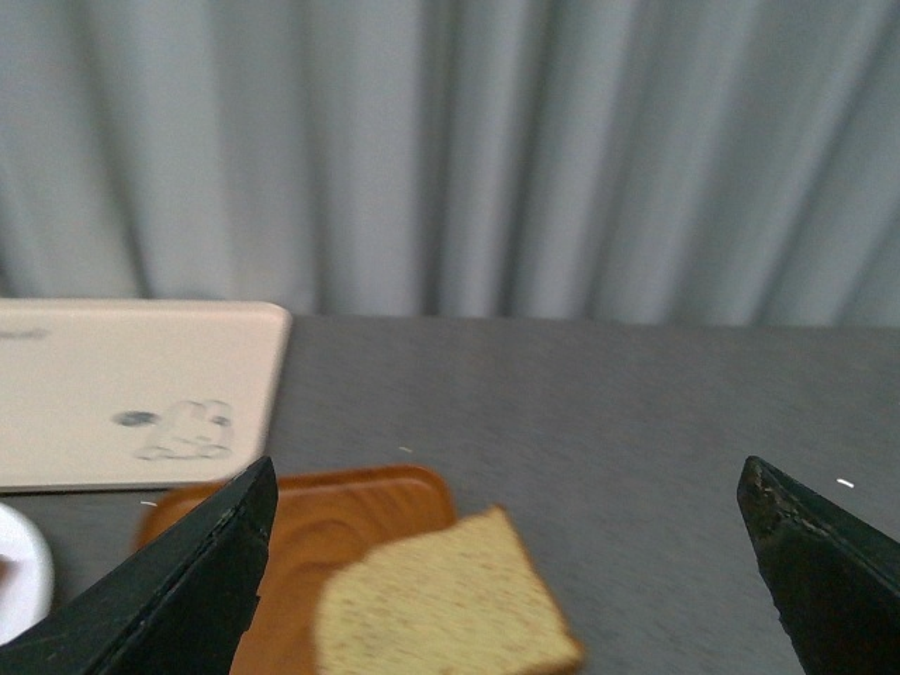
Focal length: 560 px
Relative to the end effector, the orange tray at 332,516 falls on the left.
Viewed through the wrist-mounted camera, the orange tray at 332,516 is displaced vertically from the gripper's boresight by 0.254 m down.
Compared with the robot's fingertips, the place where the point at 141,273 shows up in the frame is higher.
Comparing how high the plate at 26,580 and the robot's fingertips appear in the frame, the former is lower.
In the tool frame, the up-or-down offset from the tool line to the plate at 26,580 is 0.228 m down.
